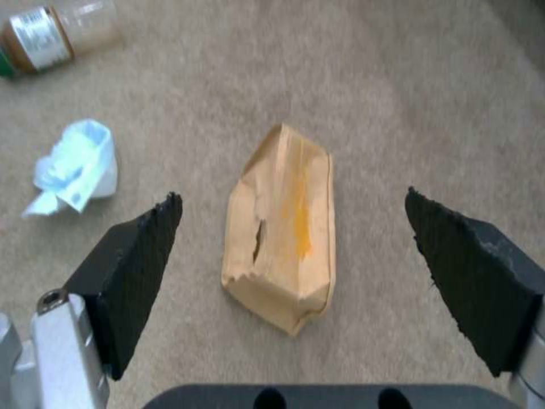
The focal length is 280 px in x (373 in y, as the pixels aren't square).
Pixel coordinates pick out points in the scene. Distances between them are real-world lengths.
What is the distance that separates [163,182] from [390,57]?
0.429 m

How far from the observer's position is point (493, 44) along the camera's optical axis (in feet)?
1.843

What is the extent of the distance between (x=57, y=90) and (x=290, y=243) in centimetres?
38.2

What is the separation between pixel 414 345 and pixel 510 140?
34.2 centimetres

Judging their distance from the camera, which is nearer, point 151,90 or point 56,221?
point 56,221

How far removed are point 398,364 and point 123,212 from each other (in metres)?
0.334

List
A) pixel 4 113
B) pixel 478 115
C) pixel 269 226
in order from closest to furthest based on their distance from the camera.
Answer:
1. pixel 269 226
2. pixel 4 113
3. pixel 478 115

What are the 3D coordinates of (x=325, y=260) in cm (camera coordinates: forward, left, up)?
(26.2, -4.9, -3.9)

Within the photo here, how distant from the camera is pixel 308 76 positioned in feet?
1.508

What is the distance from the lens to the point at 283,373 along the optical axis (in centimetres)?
27.4

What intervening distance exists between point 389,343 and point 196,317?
0.677ft

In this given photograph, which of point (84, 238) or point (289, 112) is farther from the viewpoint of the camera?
point (289, 112)

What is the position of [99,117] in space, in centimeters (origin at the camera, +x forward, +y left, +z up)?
(38.0, 24.1, 9.0)

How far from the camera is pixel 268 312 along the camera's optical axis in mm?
275

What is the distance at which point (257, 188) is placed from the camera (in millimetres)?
310

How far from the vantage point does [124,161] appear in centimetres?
35.6

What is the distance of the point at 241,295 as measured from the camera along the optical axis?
0.911ft

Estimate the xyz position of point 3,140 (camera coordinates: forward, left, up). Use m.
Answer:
(0.349, 0.344, 0.061)

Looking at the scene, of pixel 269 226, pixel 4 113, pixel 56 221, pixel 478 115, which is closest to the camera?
pixel 269 226

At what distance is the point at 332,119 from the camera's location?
0.426 meters

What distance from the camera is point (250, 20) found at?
506mm

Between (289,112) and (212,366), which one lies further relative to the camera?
(289,112)

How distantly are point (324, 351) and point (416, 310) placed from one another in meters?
0.117
